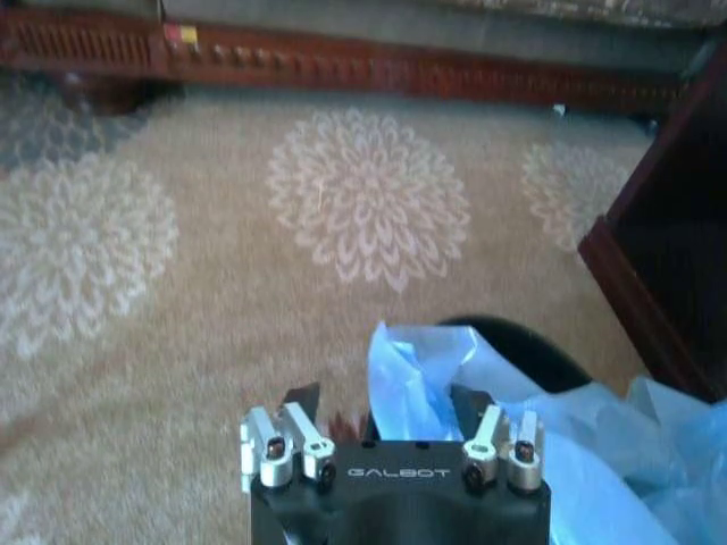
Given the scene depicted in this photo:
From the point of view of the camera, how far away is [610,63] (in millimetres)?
983

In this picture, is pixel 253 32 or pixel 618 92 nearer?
pixel 253 32

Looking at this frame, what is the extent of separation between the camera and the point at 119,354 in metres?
0.516

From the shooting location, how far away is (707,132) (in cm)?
61.0

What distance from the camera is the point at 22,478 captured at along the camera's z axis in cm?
42.1

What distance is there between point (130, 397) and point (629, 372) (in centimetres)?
82.1

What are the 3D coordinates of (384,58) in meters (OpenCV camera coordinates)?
(0.033, -0.363, 0.819)

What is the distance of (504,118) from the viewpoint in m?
1.074

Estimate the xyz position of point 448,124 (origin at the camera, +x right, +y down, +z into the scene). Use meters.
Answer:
(0.212, -0.309, 1.000)

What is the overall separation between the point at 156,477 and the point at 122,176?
0.453m

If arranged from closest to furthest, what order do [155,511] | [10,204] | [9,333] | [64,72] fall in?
[155,511] < [9,333] < [10,204] < [64,72]

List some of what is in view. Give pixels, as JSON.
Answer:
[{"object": "bag", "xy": [420, 376]}]

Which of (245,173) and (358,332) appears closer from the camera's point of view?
(358,332)

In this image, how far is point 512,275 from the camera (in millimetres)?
750

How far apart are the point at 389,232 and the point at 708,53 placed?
1016 millimetres

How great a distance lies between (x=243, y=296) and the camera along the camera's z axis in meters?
0.605

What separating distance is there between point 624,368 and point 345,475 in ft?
2.430

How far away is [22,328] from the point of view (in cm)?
50.8
